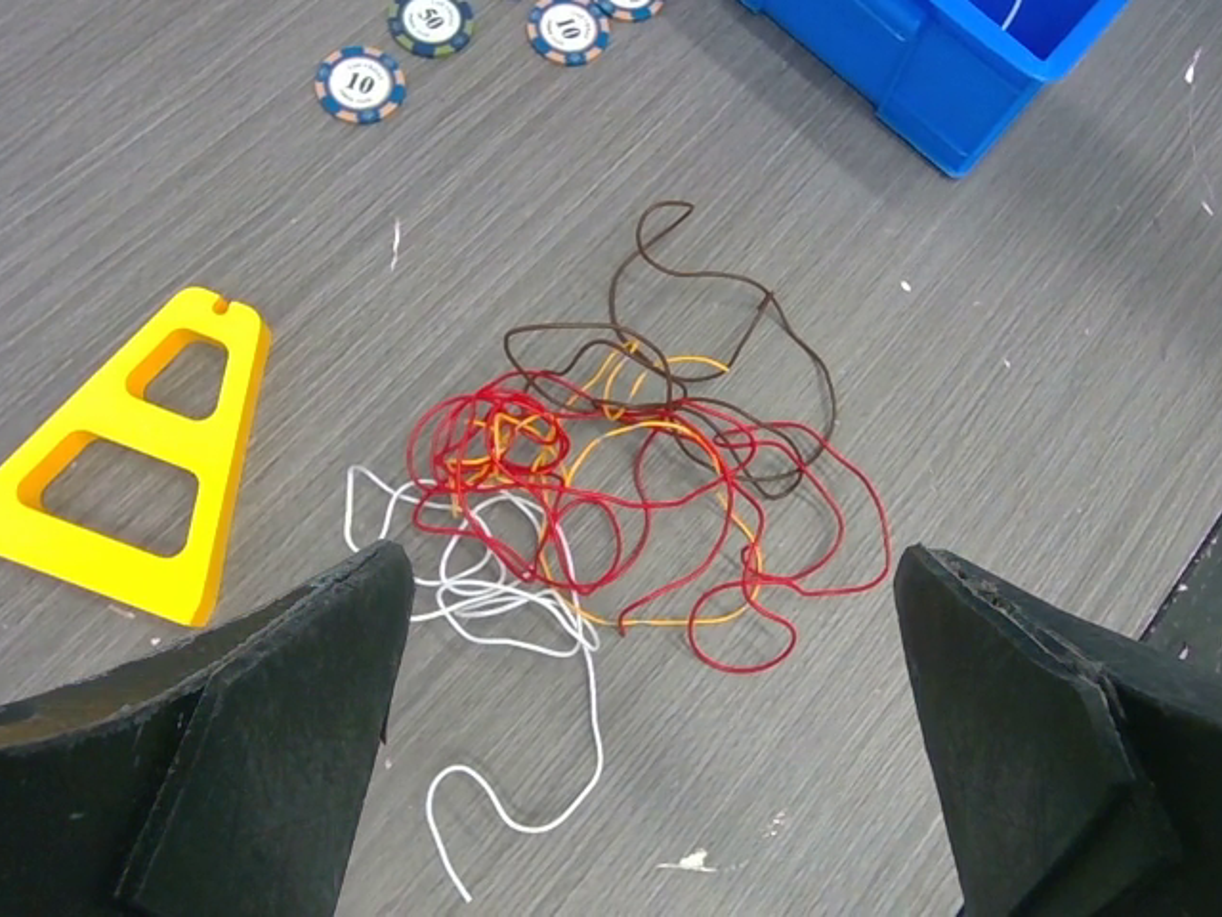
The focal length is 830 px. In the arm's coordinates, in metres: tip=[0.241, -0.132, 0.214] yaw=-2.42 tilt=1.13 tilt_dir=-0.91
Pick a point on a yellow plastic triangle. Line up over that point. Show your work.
Yellow plastic triangle: pixel (4, 524)
Where the gripper would land: (608, 626)
Offset right in the picture ≈ -0.227 m
Offset up in the picture ≈ 0.034 m
Picture right, in the arm's axes = (cos(yaw), sin(yaw)) = (cos(-2.42), sin(-2.42)) = (-0.751, -0.661)
Picture up, in the arm's axes = (-sin(yaw), cos(yaw)) = (0.661, -0.751)
Move = offset right × picture right + offset up × picture up = -0.227 × (-0.751, -0.661) + 0.034 × (0.661, -0.751) = (0.193, 0.125) m
Goal = tip + move = (0.241, -0.132) + (0.193, 0.125) = (0.434, -0.007) m
Distance to move = √(0.193² + 0.125²) = 0.230 m
Lined up before the move (within 0.02 m)? 0.230 ≥ 0.02, so no
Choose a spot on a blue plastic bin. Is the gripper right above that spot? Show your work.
Blue plastic bin: pixel (948, 75)
Where the gripper would land: (608, 626)
Offset right in the picture ≈ 0.147 m
Offset up in the picture ≈ 0.244 m
Picture right, in the arm's axes = (cos(yaw), sin(yaw)) = (cos(-2.42), sin(-2.42)) = (-0.751, -0.661)
Picture up, in the arm's axes = (-sin(yaw), cos(yaw)) = (0.661, -0.751)
Move = offset right × picture right + offset up × picture up = 0.147 × (-0.751, -0.661) + 0.244 × (0.661, -0.751) = (0.051, -0.280) m
Goal = tip + move = (0.241, -0.132) + (0.051, -0.280) = (0.292, -0.412) m
Distance to move = √(0.051² + (-0.280)²) = 0.285 m
Lined up (within 0.02 m)? 0.285 ≥ 0.02, so no
